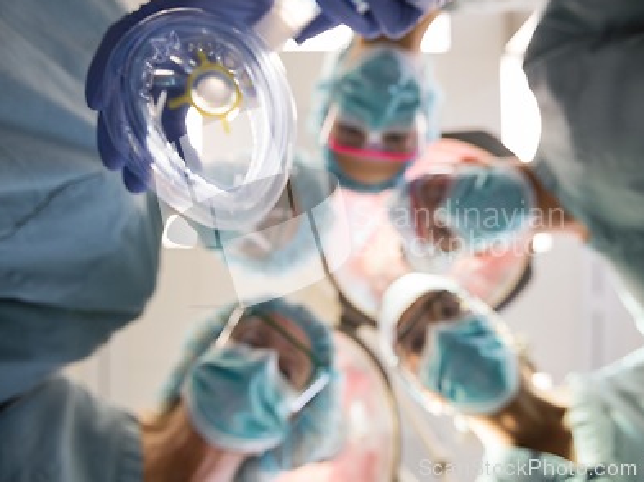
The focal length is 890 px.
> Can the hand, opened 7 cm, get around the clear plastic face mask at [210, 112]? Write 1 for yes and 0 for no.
0
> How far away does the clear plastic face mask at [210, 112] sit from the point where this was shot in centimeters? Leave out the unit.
49.1
